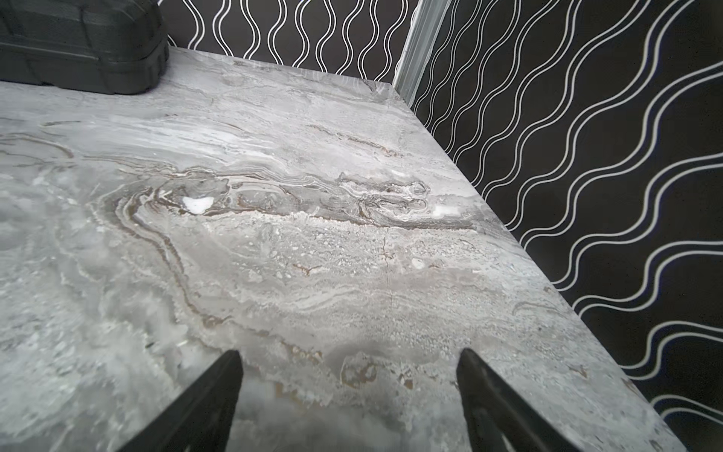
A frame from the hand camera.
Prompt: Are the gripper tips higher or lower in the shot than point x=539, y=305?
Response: lower

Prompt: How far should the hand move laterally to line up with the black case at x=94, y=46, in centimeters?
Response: 22.6 cm to the left

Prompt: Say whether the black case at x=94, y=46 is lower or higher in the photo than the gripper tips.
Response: higher

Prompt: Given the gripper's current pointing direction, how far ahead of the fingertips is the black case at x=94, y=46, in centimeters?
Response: 19.6 cm

